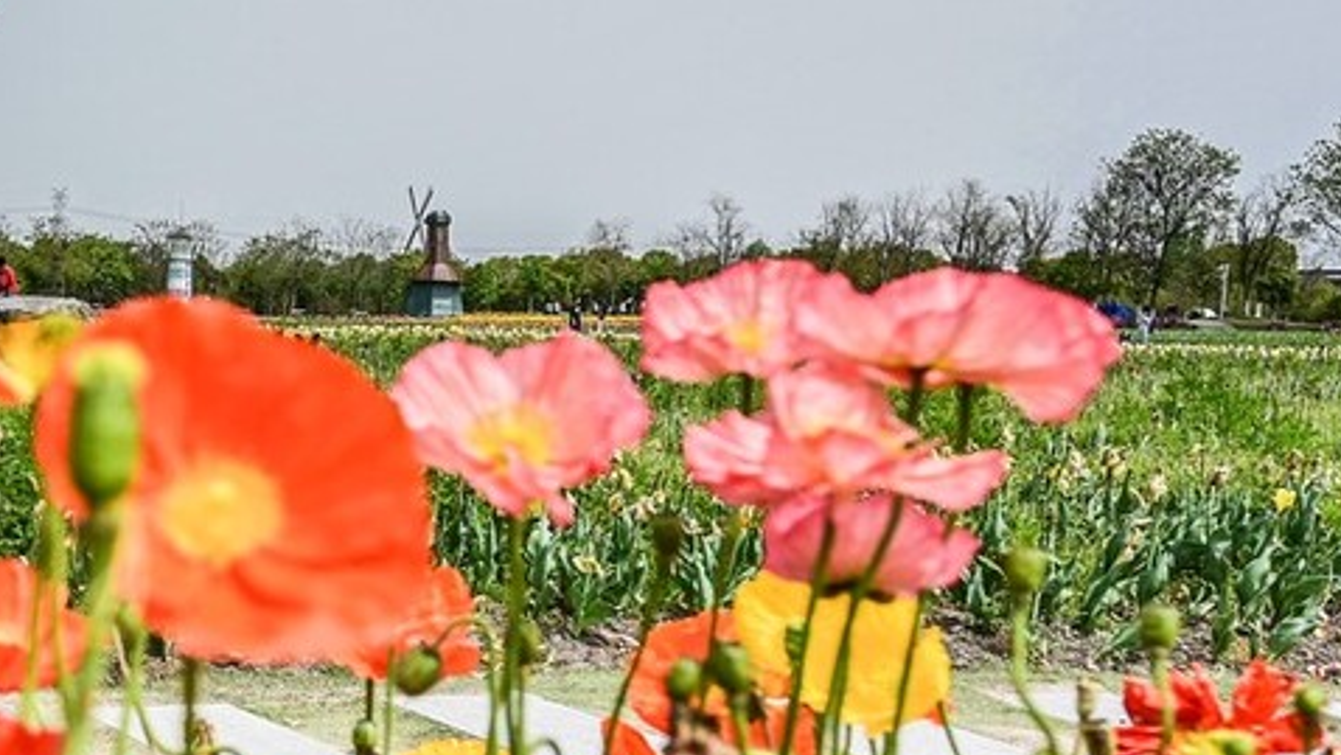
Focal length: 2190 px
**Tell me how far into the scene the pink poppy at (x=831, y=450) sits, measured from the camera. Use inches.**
22.3in

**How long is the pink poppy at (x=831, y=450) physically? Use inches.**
3.3in

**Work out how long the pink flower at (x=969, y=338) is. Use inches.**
3.5in

